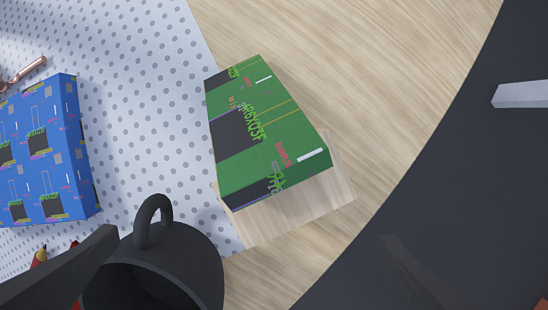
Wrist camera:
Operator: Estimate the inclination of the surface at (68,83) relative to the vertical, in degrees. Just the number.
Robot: 0
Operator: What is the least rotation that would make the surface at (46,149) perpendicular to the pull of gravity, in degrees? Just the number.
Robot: 0
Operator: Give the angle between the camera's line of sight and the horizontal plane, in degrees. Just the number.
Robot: 83
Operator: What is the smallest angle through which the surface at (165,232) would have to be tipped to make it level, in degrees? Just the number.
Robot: 85
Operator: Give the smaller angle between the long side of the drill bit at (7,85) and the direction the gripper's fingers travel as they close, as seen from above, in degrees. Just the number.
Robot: 17
